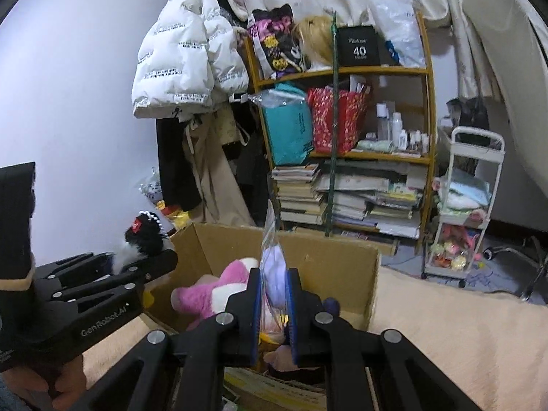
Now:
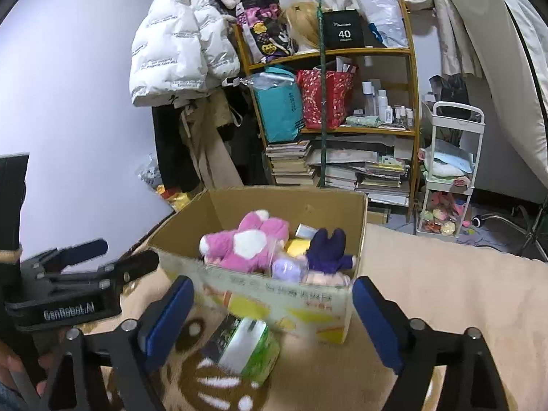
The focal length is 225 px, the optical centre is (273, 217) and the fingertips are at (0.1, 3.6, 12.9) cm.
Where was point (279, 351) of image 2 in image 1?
out of view
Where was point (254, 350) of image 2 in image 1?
out of view
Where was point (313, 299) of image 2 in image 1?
[295, 394]
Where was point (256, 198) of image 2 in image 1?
[247, 239]
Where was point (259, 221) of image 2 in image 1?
[245, 272]
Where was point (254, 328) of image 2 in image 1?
out of view
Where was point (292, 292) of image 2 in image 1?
[269, 384]
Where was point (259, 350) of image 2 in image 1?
out of view
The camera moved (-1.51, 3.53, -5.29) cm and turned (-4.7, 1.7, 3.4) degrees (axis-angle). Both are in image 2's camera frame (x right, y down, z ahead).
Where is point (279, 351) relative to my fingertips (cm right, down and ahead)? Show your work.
In image 1: out of view, so can't triangulate
Estimated depth ≈ 21.9 cm
Right of the camera ≈ 0.6 cm
Down from the camera ≈ 14.9 cm
From the fingertips = (right, down, depth) - fingertips = (0.6, 14.9, 21.9) - (0.1, 3.6, 12.9) = (0.5, 11.3, 9.0) cm
Between the fingers? no
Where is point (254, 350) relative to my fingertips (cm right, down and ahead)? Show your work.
In image 1: out of view, so can't triangulate
Estimated depth ≈ 16.7 cm
Right of the camera ≈ -1.6 cm
Down from the camera ≈ 11.4 cm
From the fingertips = (right, down, depth) - fingertips = (-1.6, 11.4, 16.7) - (0.1, 3.6, 12.9) = (-1.7, 7.8, 3.8) cm
Between the fingers? no
